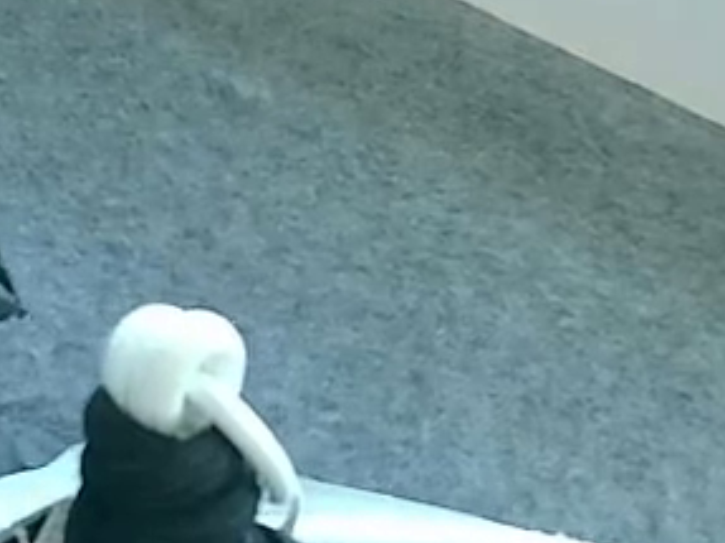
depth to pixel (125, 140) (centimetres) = 39
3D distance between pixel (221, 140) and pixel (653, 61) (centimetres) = 25
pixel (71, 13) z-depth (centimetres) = 42
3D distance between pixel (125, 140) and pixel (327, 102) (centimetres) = 8
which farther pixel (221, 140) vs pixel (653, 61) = pixel (653, 61)
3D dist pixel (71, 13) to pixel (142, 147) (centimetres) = 7
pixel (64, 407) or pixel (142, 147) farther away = pixel (142, 147)
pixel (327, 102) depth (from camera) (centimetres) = 43
